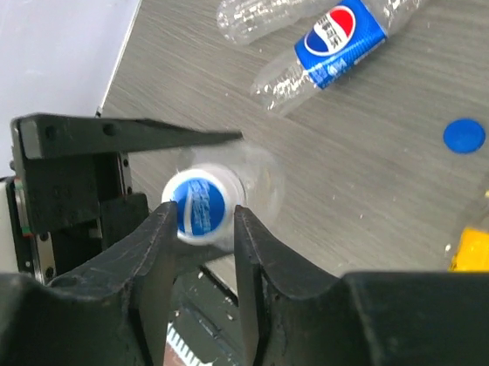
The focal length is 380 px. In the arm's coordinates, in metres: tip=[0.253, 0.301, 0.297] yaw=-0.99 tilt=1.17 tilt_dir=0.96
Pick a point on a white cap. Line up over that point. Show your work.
White cap: at (205, 187)
Spot straight below the gripper: (203, 213)
Error right in the picture ≈ 0.002 m
Error up in the picture ≈ 0.010 m
Picture right, in the arm's axes = (cos(yaw), sin(yaw)) = (cos(-0.99), sin(-0.99)) = (0.549, -0.836)
Picture up, in the arm's axes = (-sin(yaw), cos(yaw)) = (0.836, 0.549)
Move = error right × picture right + error up × picture up = 0.002 × (0.549, -0.836) + 0.010 × (0.836, 0.549) = (0.009, 0.004) m
Target = tip + move = (0.253, 0.301) + (0.009, 0.004) = (0.262, 0.305) m
Length of the move = √(0.009² + 0.004²) = 0.010 m
Lined up already (within 0.02 m)? 0.010 < 0.02, so yes
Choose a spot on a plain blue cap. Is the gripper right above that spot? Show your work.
Plain blue cap: at (464, 131)
Spot straight below the gripper: (203, 213)
Error right in the picture ≈ 0.058 m
Error up in the picture ≈ 0.076 m
Picture right, in the arm's axes = (cos(yaw), sin(yaw)) = (cos(-0.99), sin(-0.99)) = (0.549, -0.836)
Picture up, in the arm's axes = (-sin(yaw), cos(yaw)) = (0.836, 0.549)
Move = error right × picture right + error up × picture up = 0.058 × (0.549, -0.836) + 0.076 × (0.836, 0.549) = (0.095, -0.007) m
Target = tip + move = (0.253, 0.301) + (0.095, -0.007) = (0.348, 0.294) m
Length of the move = √(0.095² + (-0.007)²) = 0.095 m
Lined up (within 0.02 m)? 0.095 ≥ 0.02, so no
